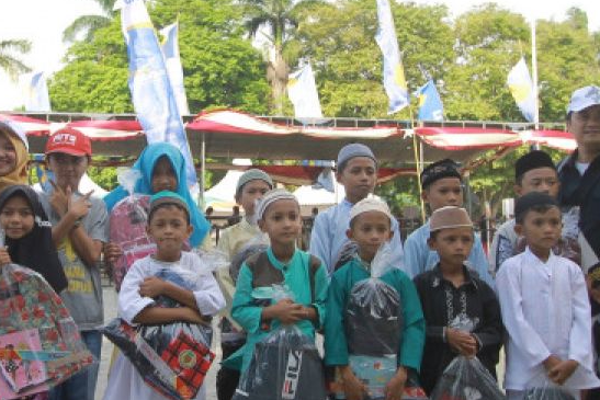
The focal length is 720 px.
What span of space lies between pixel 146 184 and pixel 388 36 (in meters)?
8.91

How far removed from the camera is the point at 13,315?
2.86m

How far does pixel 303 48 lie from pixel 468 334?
29.4 metres

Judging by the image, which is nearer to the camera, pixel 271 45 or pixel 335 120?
pixel 335 120

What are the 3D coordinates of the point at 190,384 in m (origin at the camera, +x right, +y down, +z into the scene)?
(-0.46, 0.75, 2.96)

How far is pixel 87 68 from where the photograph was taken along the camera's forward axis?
31420 mm

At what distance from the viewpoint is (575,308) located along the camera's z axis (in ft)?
11.3

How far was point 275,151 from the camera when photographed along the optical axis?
1825 centimetres

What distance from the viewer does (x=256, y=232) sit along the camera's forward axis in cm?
426

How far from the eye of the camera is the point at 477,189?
31.2m

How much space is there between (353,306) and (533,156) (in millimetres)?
1568

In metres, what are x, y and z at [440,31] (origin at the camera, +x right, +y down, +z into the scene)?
(5.70, -7.03, 30.51)

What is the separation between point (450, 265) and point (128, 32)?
8.86 meters

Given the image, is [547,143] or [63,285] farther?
[547,143]

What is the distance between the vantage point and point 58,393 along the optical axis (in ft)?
10.7

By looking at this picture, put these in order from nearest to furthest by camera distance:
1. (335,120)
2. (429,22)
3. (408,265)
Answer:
1. (408,265)
2. (335,120)
3. (429,22)

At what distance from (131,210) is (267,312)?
102 centimetres

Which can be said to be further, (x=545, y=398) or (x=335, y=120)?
(x=335, y=120)

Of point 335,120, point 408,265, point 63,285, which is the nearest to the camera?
point 63,285

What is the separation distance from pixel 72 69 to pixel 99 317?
3064 centimetres

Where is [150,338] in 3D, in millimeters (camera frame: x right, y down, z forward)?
(-621, 570, 2947)

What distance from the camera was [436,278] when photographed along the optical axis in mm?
3429

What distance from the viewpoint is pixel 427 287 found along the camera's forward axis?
135 inches
